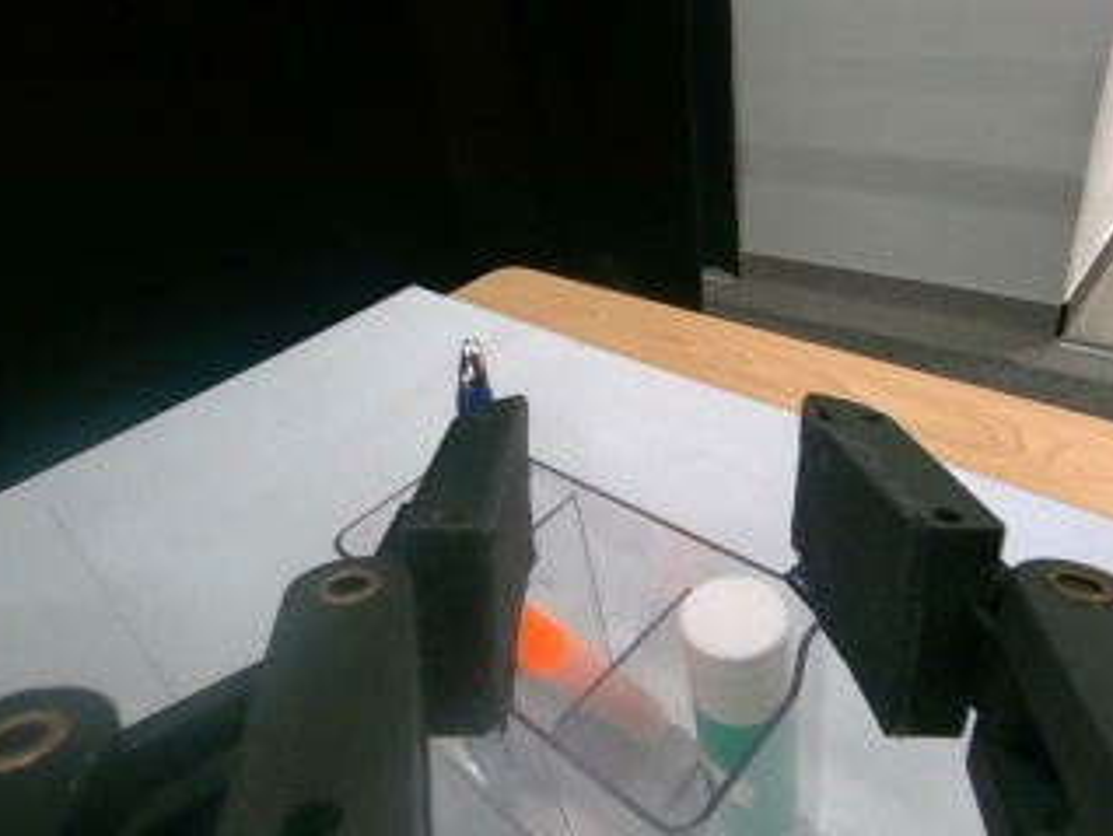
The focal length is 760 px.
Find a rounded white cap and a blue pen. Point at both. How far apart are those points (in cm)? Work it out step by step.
Rounded white cap: at (736, 613), depth ≈ 17.8 cm
Blue pen: at (470, 372), depth ≈ 23.5 cm
Gap across the image ≈ 9.3 cm
Depth gap = 23.5 - 17.8 = 5.7 cm
Total distance = √(gap across the image² + depth gap²) = √(9.3² + 5.7²) = 10.9 cm
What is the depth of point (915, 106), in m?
1.487
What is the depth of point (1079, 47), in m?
1.273
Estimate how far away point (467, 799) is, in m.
0.254
